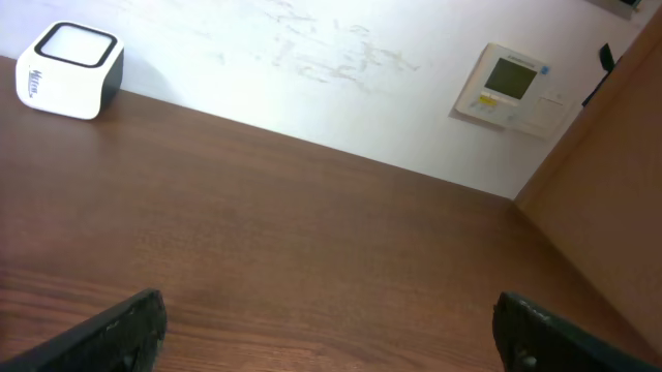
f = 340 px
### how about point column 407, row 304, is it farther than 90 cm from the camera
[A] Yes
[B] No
[B]

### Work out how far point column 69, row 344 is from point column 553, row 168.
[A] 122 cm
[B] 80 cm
[B]

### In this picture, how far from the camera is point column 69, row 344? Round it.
6 cm

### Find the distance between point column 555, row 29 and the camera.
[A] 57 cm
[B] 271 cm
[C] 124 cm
[A]

